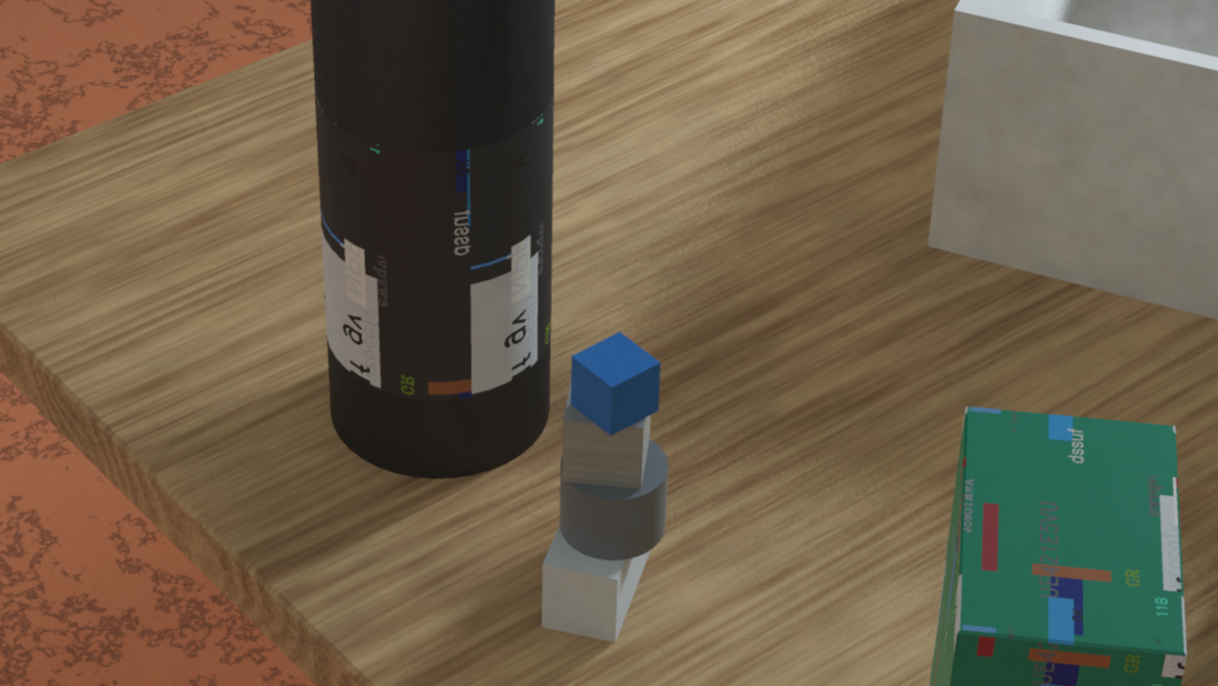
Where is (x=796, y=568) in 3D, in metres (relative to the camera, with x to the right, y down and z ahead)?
(0.071, 0.085, 1.098)

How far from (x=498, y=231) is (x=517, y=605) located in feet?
0.46

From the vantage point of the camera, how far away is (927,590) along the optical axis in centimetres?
109.0

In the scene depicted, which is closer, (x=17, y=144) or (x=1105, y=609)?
(x=1105, y=609)

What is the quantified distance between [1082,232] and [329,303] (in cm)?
32.7

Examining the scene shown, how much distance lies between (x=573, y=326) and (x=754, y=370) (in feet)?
0.26

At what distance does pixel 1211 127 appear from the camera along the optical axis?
1169 mm

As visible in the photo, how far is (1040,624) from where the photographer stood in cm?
82.2

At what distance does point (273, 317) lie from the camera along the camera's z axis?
3.968 feet

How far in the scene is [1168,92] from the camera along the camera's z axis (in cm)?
116.7

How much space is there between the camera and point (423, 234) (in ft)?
3.47

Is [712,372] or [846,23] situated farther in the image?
[846,23]

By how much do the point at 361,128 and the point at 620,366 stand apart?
0.13 m

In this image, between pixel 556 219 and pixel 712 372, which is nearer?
pixel 712 372

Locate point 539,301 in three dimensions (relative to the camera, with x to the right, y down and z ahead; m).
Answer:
(-0.026, -0.016, 1.110)

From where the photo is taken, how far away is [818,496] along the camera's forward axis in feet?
3.71

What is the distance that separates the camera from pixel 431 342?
1.09 metres
